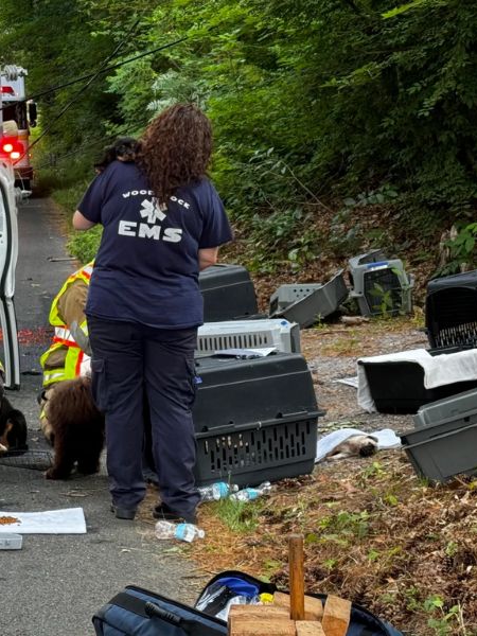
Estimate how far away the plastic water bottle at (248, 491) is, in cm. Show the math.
Opposite edges: (230, 498), (272, 487)
Physical size: about 22.1 cm
Size in the image = sqrt((272 - 230)^2 + (498 - 487)^2) = 43 px
Focal length: about 1250 px
Depth = focal length * physical size / size in the image = 1250 * 22.1 / 43 = 642.4 cm
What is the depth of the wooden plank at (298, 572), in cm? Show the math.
Opposite edges: (296, 535), (297, 621)
Physical size: about 21.9 cm
Size in the image = sqrt((297 - 296)^2 + (621 - 535)^2) = 86 px
Depth = focal length * physical size / size in the image = 1250 * 21.9 / 86 = 318.3 cm
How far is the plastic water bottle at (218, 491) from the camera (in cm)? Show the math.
Opposite edges: (200, 495), (237, 486)
Physical size: about 19.3 cm
Size in the image = sqrt((237 - 200)^2 + (495 - 486)^2) = 38 px
Depth = focal length * physical size / size in the image = 1250 * 19.3 / 38 = 634.9 cm
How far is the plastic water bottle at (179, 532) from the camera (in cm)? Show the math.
Opposite edges: (154, 529), (204, 535)
Physical size: about 23.2 cm
Size in the image = sqrt((204 - 154)^2 + (535 - 529)^2) = 50 px
Depth = focal length * physical size / size in the image = 1250 * 23.2 / 50 = 580.0 cm
